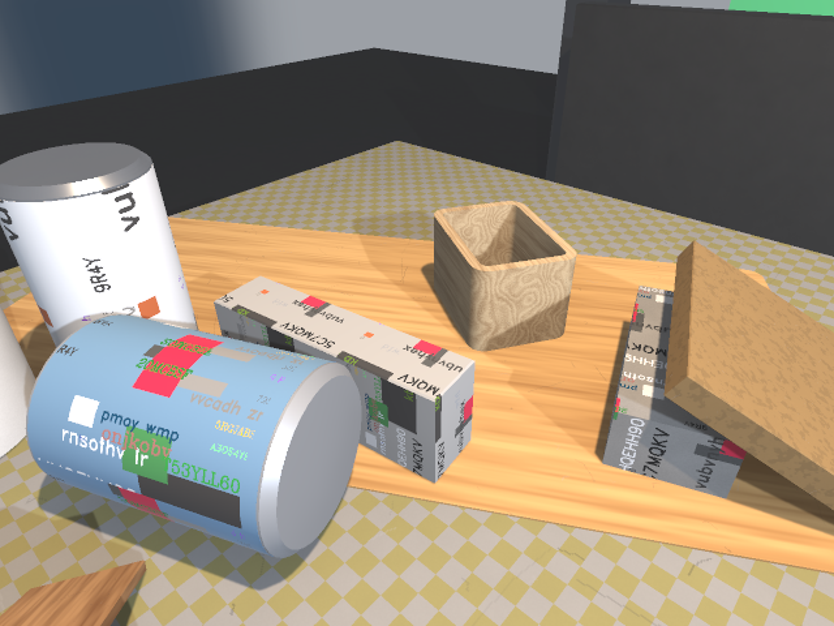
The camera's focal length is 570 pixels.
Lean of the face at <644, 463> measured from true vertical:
0 deg
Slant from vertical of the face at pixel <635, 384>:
90 deg
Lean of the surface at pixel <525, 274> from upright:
0 deg
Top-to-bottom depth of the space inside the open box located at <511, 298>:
4.8 centimeters
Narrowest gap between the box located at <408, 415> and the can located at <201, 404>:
0.5 centimeters
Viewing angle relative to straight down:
57 deg
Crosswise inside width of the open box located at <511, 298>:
5.2 centimeters
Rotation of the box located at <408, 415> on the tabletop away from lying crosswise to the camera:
35 deg
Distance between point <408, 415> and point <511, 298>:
10.8 centimeters
